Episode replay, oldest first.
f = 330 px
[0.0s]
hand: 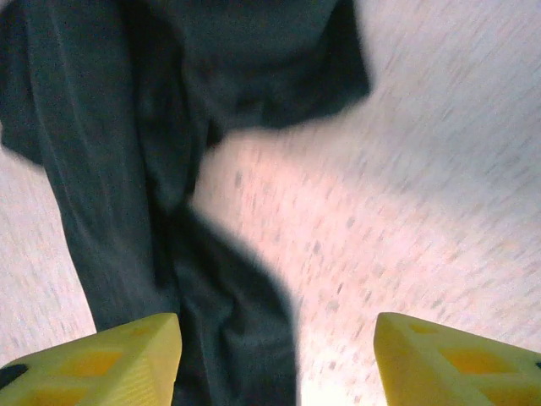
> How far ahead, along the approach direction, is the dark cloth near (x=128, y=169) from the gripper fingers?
Approximately 4.4 in
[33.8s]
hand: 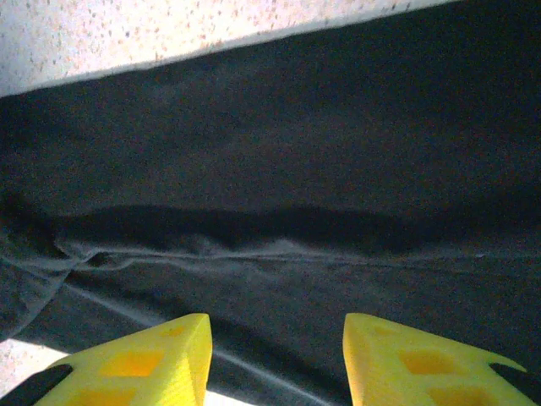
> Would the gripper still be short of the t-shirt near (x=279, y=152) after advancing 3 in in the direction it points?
Yep
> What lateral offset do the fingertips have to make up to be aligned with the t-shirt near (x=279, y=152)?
Right by 0.1 in
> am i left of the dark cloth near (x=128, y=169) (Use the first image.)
Nope
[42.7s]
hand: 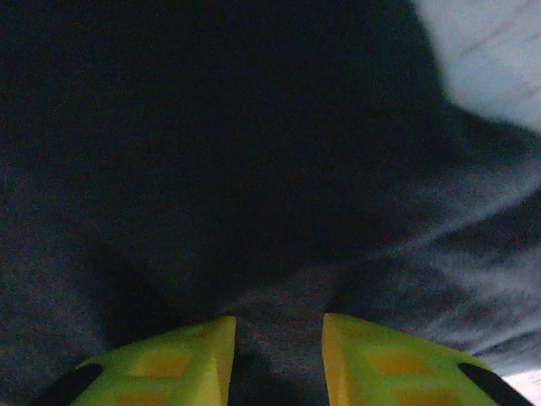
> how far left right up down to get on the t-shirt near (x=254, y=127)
Left by 0.2 in; up by 2.3 in
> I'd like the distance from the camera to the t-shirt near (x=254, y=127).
Approximately 2.4 in
